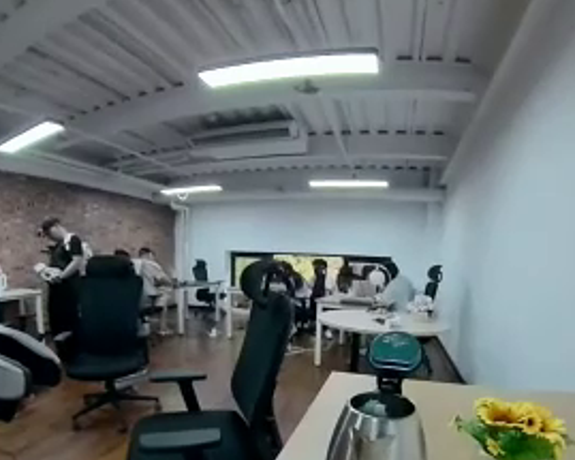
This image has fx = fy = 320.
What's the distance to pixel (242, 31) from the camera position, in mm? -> 2693 mm
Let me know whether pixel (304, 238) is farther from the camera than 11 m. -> No
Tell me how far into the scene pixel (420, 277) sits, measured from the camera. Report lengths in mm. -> 5400 mm
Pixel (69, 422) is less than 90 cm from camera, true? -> No
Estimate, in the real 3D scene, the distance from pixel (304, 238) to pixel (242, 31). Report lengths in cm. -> 386.2 cm
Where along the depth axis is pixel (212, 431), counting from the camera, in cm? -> 83.5 cm
